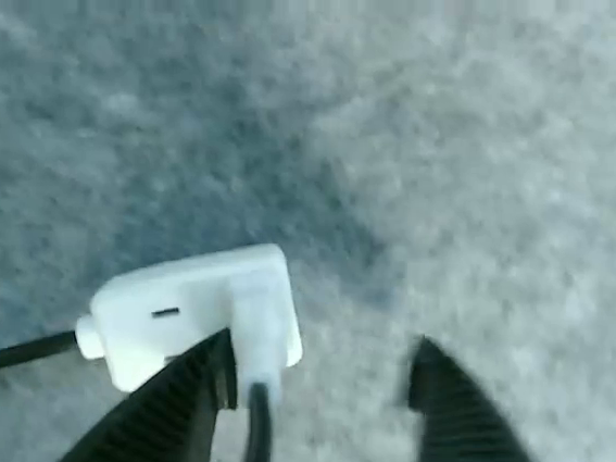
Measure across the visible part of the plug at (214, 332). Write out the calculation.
Actual size ≈ 5.9 cm
Edges: (84, 356), (296, 318)
Size in pixels = √((296 − 84)² + (356 − 318)²) = 215 px
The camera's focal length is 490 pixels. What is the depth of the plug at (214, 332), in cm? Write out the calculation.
Depth = focal length × actual size ÷ size in pixels = 490 × 5.9 ÷ 215 = 13.4 cm
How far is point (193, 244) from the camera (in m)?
0.14
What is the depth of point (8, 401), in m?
0.15
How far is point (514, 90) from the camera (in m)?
0.12
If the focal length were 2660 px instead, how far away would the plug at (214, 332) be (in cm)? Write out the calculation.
Depth = focal length × actual size ÷ size in pixels = 2660 × 5.9 ÷ 215 = 73.0 cm
